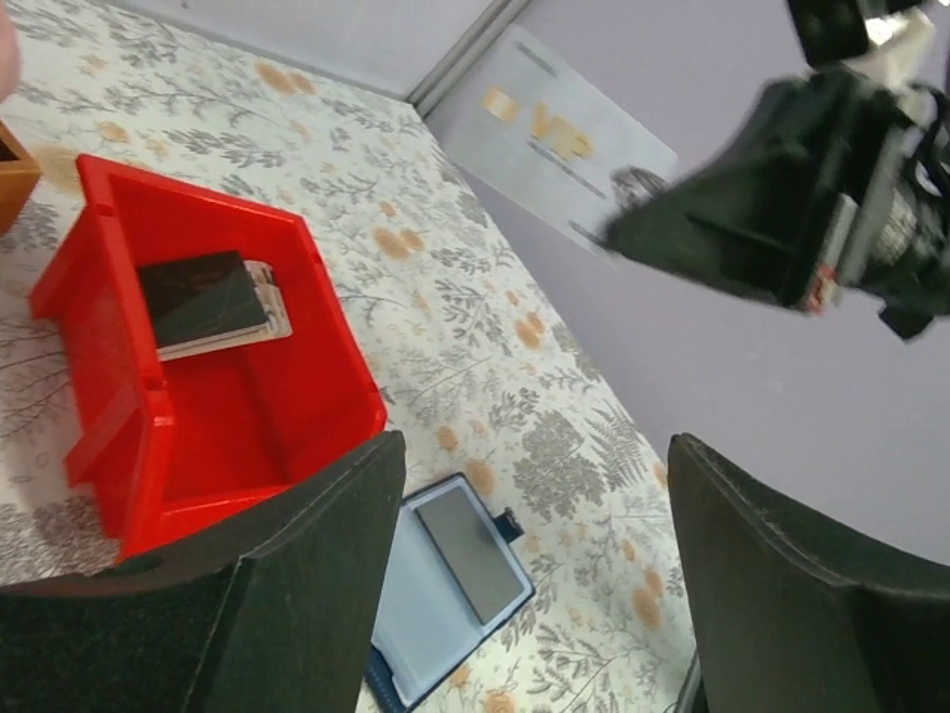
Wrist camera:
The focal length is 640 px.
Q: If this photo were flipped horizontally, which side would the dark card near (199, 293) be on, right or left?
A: right
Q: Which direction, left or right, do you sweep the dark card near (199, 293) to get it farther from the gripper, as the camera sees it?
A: left
